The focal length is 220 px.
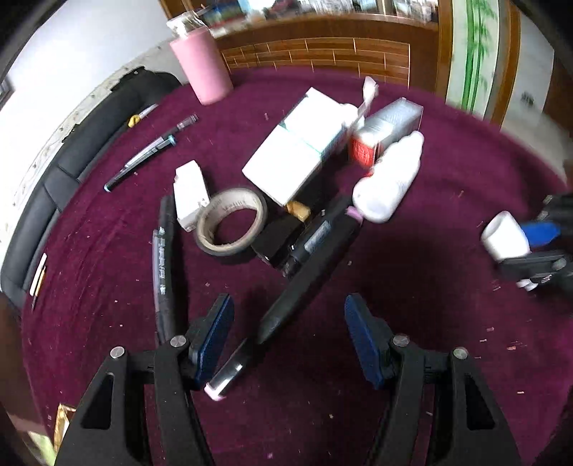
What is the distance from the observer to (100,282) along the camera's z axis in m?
0.178

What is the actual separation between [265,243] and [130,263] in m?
0.151

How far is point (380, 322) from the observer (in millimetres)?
85

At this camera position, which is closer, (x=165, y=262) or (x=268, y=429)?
(x=268, y=429)

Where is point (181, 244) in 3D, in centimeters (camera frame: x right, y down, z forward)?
(-8.8, 0.2, 16.9)

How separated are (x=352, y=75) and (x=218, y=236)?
297mm

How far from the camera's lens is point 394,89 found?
21.2 centimetres

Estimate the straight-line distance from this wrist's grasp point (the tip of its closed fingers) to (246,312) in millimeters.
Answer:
27

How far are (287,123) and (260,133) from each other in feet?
0.348

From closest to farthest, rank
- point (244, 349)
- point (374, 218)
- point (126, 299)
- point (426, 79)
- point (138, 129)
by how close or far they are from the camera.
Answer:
point (244, 349), point (374, 218), point (126, 299), point (138, 129), point (426, 79)

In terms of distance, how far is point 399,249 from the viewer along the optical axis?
12.8cm

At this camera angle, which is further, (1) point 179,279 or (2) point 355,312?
(1) point 179,279

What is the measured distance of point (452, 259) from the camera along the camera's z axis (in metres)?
0.115

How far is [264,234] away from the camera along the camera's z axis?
13.6 centimetres

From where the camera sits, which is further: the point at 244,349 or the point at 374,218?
the point at 374,218

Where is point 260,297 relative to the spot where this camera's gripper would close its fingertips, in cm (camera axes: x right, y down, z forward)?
(-1.6, 0.0, 0.5)

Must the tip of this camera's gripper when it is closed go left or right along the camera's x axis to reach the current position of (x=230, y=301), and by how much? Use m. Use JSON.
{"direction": "left", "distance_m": 0.029}

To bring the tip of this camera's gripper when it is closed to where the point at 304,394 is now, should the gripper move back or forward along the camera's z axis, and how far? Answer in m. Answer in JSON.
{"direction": "back", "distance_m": 0.029}

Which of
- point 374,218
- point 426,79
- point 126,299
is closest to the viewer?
point 374,218

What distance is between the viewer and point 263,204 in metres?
0.147

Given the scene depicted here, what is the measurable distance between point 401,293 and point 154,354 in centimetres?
12.9

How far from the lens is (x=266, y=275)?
5.57 inches

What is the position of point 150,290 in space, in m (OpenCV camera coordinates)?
(-0.116, 0.041, 0.157)

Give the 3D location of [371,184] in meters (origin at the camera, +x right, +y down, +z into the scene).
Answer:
(0.051, -0.035, 0.123)

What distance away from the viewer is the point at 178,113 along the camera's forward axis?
32.1 centimetres

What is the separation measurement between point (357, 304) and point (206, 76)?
377 millimetres
